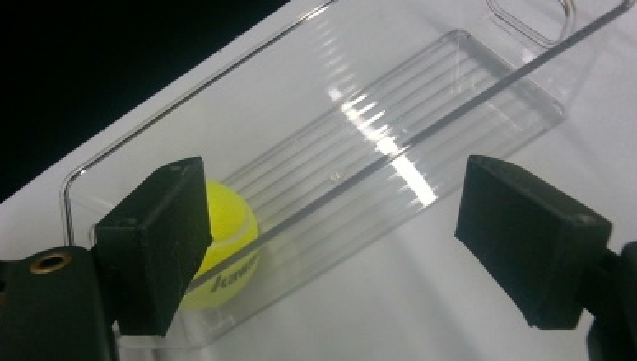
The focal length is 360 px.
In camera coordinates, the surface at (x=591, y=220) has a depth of seven centimetres.
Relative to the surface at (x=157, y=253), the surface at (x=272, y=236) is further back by seven centimetres.
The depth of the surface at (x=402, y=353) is seventeen centimetres.
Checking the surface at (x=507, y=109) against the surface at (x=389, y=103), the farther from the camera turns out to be the surface at (x=389, y=103).
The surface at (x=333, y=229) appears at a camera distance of twenty-one centimetres.
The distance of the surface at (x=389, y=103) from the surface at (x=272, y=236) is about fourteen centimetres.
